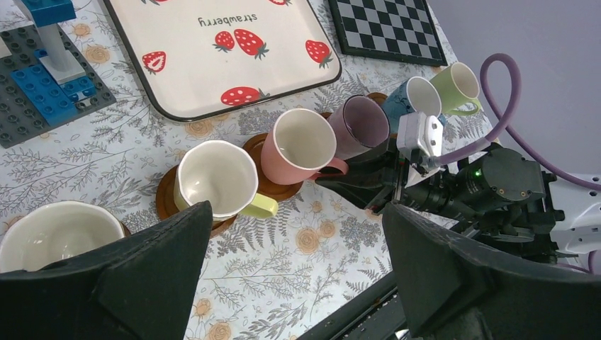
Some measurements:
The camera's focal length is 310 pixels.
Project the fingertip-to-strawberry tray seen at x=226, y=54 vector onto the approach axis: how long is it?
About 388 mm.
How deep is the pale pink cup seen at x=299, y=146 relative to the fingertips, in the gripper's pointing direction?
Around 229 mm to go.
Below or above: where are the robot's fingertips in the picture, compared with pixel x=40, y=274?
The robot's fingertips appear above pixel x=40, y=274 in the picture.
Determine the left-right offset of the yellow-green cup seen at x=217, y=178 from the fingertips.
Looks like 109 mm left.
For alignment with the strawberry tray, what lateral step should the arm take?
I'd say 122 mm left.
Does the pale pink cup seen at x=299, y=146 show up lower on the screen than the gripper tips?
No.
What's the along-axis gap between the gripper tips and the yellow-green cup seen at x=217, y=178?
171 mm from the fingertips.
